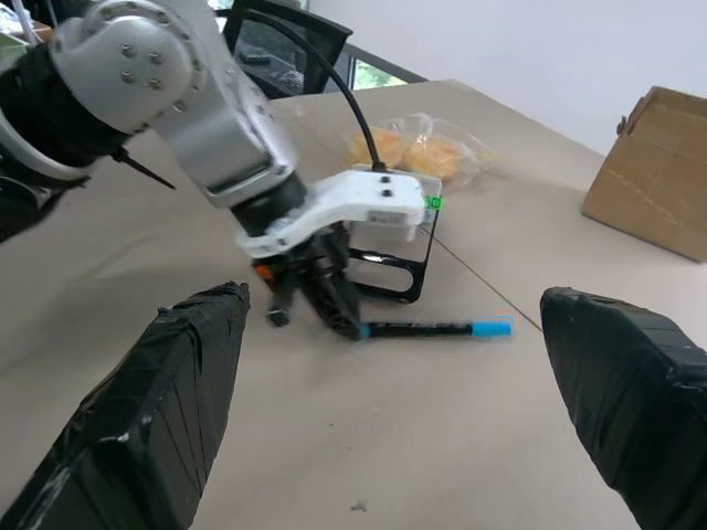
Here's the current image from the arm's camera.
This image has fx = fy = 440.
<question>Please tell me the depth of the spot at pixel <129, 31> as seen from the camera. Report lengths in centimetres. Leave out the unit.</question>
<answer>18.3</answer>
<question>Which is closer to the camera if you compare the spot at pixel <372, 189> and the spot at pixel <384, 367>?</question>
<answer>spot at pixel <372, 189></answer>
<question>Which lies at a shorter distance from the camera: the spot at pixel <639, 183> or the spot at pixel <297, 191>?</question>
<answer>spot at pixel <297, 191></answer>
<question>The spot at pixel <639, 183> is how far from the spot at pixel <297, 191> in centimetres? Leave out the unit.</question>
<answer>40.9</answer>
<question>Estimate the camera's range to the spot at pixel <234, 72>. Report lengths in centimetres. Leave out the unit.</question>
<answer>23.0</answer>
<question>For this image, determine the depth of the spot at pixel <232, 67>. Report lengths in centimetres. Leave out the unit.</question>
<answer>22.8</answer>
